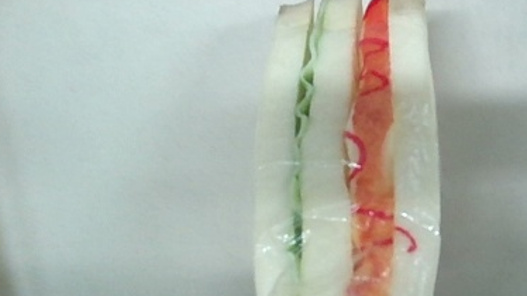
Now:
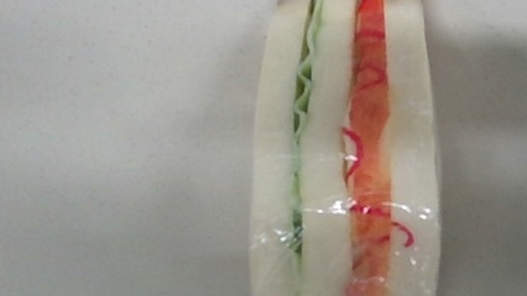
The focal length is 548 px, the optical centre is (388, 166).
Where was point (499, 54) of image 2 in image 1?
[522, 138]
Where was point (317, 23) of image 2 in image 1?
moved
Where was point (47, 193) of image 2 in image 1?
[137, 271]
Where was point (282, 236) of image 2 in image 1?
moved
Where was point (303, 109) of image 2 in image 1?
moved
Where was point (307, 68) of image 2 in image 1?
moved
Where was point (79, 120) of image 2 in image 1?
[170, 207]
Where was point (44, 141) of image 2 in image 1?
[138, 227]
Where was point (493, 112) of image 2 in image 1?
[520, 184]
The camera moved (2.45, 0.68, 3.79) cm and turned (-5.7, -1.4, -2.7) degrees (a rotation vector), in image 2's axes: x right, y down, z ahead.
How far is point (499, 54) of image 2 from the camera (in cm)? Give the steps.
Match in image 1: (522, 138)
Lens distortion: small
Corrected for the turn = (522, 138) rotated by (5.7, 1.4, 2.7) degrees = (540, 89)
Disparity in x = 540 - 499 = 41 px
Pixels from centre = 540 - 388 = 152 px
Depth = (focal length · move right - pixels from centre · move ahead) / disparity = (548 · 2.45 - 152 · 3.79) / 41 = (1342.6 - 576.08) / 41 = 766.52 / 41 = 18.7 cm
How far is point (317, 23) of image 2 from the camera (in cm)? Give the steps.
Match in image 1: it moved, so can't triangulate
Depth by eye ≈ 16.3 cm
